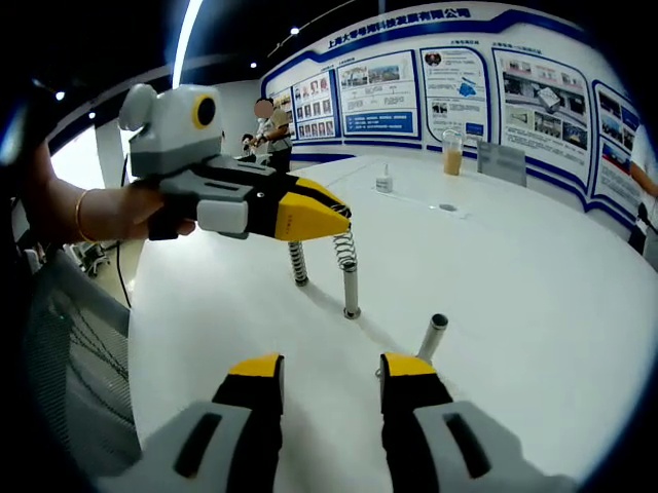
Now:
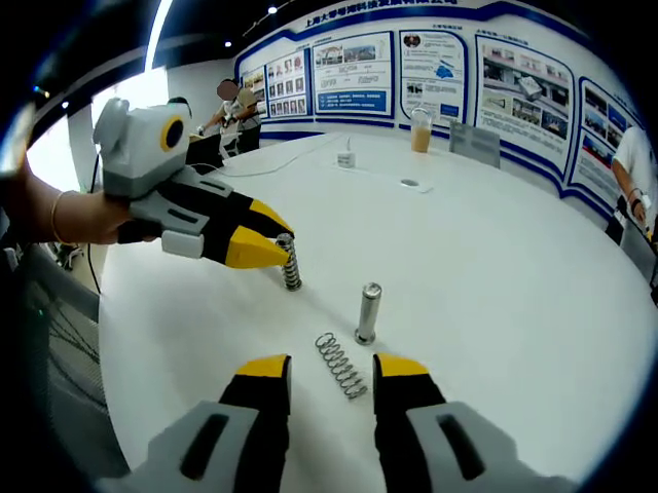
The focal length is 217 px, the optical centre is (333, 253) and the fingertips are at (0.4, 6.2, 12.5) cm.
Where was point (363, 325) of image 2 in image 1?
[424, 352]
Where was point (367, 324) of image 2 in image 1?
[428, 352]
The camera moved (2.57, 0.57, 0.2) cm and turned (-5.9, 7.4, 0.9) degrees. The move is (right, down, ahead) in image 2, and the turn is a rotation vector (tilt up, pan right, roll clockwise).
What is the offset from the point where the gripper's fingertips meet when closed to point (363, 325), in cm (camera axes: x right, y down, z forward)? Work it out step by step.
Match in image 1: (424, 352)
Lens distortion: too large to triangulate
Estimated depth ~ 14.3 cm
Right of the camera ~ 2.1 cm
Down from the camera ~ 4.9 cm
From the fingertips = (right, down, depth) - fingertips = (2.1, 4.9, 14.3) - (0.4, 6.2, 12.5) = (1.7, -1.3, 1.8) cm
If I closed now, would that point be between the fingertips? no
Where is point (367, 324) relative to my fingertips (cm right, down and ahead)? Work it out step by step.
Match in image 1: (428, 352)
Lens distortion: too large to triangulate
Estimated depth ~ 14.1 cm
Right of the camera ~ 2.3 cm
Down from the camera ~ 4.8 cm
From the fingertips = (right, down, depth) - fingertips = (2.3, 4.8, 14.1) - (0.4, 6.2, 12.5) = (1.9, -1.4, 1.6) cm
If I closed now, would that point be between the fingertips? no
